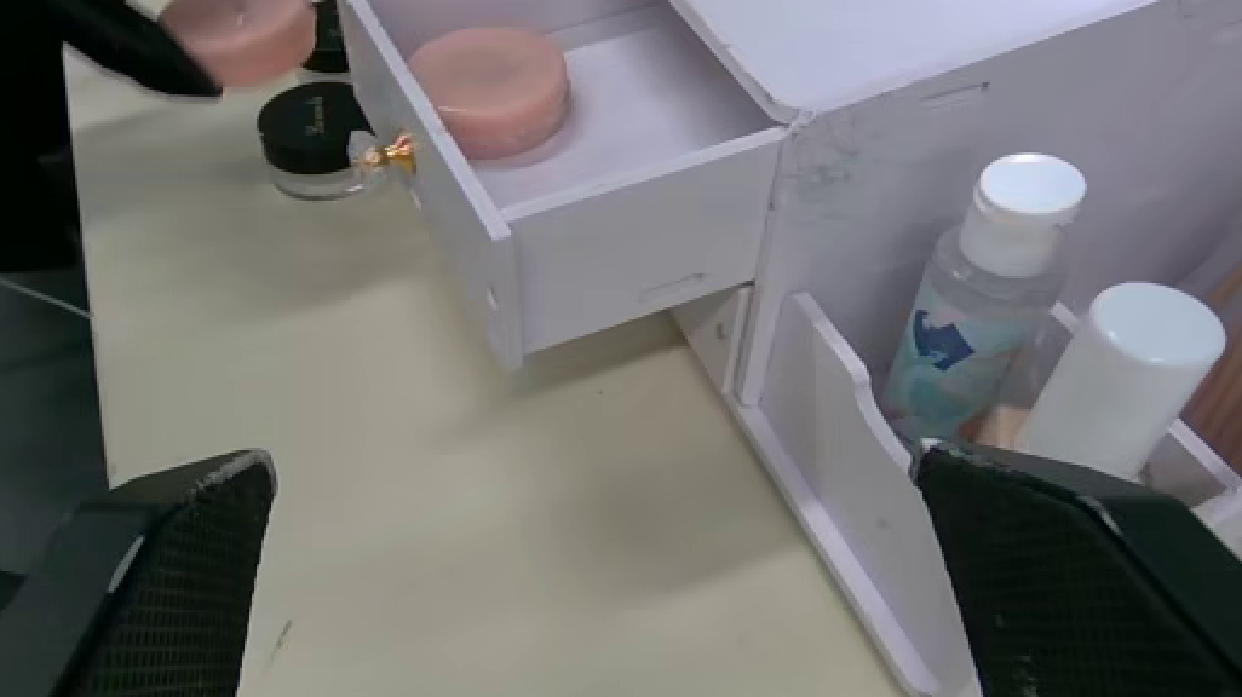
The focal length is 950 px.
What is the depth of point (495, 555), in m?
0.294
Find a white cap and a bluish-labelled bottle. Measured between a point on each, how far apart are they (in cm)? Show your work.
White cap: at (1030, 197), depth ~ 21.5 cm
Bluish-labelled bottle: at (993, 281), depth ~ 22.8 cm
Offset across the image ~ 1.8 cm
Depth offset = 22.8 - 21.5 = 1.3 cm
Total distance = sqrt(offset across the image**2 + depth offset**2) = sqrt(1.8**2 + 1.3**2) = 2.2 cm
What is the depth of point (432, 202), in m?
0.275
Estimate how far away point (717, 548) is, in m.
0.294
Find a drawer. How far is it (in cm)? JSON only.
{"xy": [633, 216], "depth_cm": 23.6}
